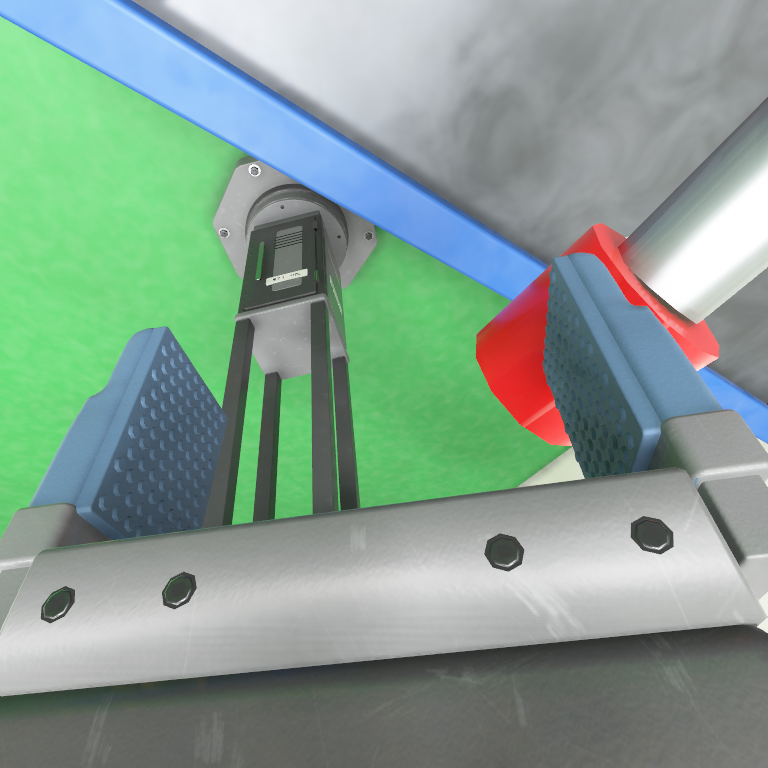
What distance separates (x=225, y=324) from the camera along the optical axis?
141.8cm

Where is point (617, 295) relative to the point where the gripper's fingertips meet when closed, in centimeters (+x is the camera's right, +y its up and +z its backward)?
(5.2, 0.8, 3.2)

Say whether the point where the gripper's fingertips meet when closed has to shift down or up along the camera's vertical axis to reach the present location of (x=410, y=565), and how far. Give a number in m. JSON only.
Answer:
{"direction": "down", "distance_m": 0.033}

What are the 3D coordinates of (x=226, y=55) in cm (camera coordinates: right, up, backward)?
(-8.3, 17.4, -25.7)

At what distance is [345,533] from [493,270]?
12.37 inches

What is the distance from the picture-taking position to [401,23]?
0.838ft

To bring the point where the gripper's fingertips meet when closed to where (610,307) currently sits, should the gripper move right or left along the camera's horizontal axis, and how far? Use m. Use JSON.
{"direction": "right", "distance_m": 0.049}

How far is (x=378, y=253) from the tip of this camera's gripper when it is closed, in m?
1.23

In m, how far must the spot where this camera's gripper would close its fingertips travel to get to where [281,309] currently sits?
0.75

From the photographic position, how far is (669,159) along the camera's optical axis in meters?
0.33

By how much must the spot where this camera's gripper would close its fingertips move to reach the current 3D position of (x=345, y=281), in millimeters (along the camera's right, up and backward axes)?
(-99, 267, -1174)

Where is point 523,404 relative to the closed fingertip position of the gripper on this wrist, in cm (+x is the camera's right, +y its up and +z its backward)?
(4.7, -1.6, -1.8)

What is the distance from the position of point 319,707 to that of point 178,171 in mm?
1258

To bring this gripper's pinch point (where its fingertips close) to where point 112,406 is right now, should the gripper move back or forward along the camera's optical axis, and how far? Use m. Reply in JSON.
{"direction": "back", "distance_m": 0.028}

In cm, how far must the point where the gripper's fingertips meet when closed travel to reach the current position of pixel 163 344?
5.1

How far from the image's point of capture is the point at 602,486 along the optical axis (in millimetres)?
64

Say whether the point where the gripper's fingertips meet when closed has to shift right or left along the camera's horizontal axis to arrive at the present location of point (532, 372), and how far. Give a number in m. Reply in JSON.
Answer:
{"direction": "right", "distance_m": 0.049}

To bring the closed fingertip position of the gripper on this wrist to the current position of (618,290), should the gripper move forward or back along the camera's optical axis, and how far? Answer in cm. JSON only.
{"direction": "back", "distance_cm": 3.0}

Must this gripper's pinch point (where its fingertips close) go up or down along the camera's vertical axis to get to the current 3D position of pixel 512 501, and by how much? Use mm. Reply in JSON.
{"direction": "down", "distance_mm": 25}

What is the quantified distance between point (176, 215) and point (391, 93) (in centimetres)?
105.6
